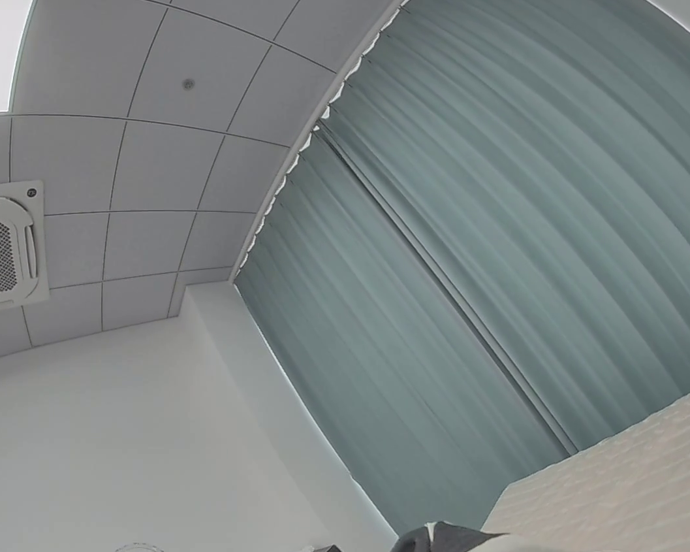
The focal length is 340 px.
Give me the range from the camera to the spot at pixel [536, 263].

1.426 m.

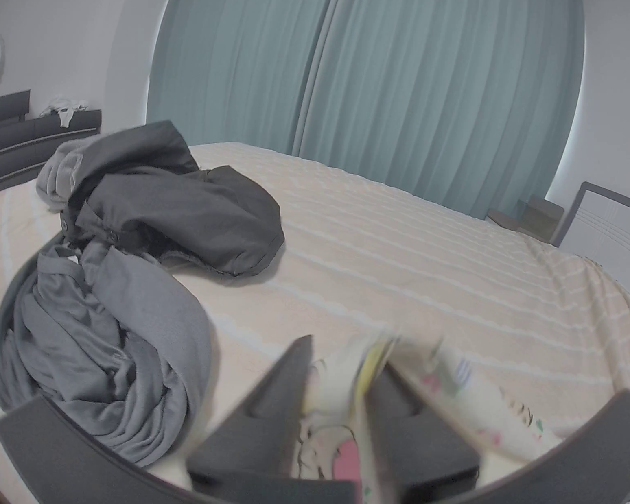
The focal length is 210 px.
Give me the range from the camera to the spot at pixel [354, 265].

0.305 m.

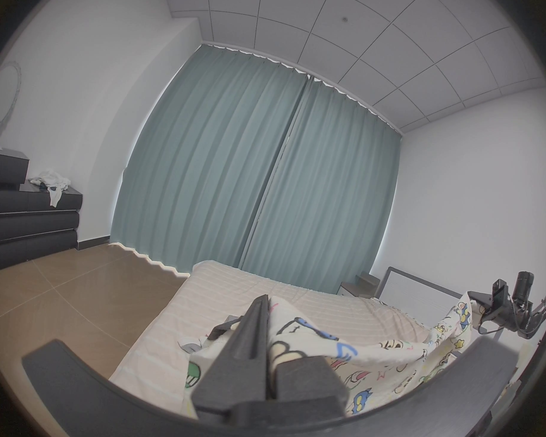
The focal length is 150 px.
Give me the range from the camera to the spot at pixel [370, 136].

1.760 m.

